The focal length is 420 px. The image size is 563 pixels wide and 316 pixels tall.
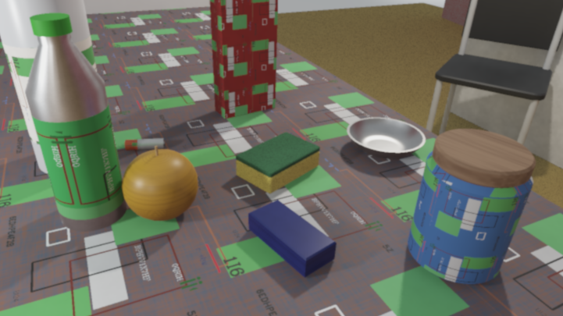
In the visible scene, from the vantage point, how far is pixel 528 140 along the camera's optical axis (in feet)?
7.36

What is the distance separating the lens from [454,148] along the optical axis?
0.35 m

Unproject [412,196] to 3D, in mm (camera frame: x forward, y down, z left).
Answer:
(495, 44, -152)

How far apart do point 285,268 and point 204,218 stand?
0.11 metres

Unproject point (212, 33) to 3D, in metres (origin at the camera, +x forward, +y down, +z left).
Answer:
(0.618, -0.183, 0.101)

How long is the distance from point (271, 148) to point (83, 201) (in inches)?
8.63

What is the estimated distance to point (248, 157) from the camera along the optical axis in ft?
1.65

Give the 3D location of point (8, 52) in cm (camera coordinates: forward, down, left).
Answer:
(43.9, -11.0, 28.6)

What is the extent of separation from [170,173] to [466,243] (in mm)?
270

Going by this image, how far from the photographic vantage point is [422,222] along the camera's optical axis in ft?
1.24

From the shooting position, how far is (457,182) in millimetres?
336

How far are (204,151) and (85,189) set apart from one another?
0.19 m

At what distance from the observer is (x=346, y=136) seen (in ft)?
2.04

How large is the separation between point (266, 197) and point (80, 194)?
0.19 m

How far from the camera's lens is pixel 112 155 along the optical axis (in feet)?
1.34

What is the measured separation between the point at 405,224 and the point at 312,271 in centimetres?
12.7

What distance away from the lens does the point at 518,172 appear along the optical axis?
0.32 m

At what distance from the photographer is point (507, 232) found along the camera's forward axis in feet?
1.15
